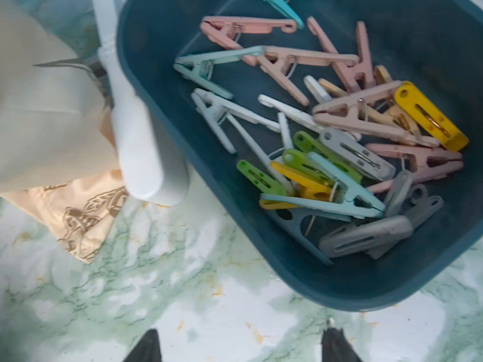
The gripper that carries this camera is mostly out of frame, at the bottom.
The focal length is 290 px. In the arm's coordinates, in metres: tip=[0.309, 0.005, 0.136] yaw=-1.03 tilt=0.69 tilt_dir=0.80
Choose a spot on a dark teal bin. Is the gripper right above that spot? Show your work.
Dark teal bin: pixel (478, 57)
Going straight down, the gripper lands at: (269, 288)
Error right in the image ≈ 0.123 m
Error up in the image ≈ 0.128 m
Image right, in the arm's axes = (cos(yaw), sin(yaw)) = (cos(-1.03), sin(-1.03)) = (0.515, -0.857)
Image up, in the arm's axes = (-sin(yaw), cos(yaw)) = (0.857, 0.515)
Move = error right * image right + error up * image up = 0.123 * (0.515, -0.857) + 0.128 * (0.857, 0.515) = (0.173, -0.039) m
Target = tip + move = (0.309, 0.005) + (0.173, -0.039) = (0.482, -0.034) m
Distance to move = sqrt(0.173^2 + (-0.039)^2) = 0.177 m
Lined up (within 0.02 m)? 0.177 >= 0.02, so no
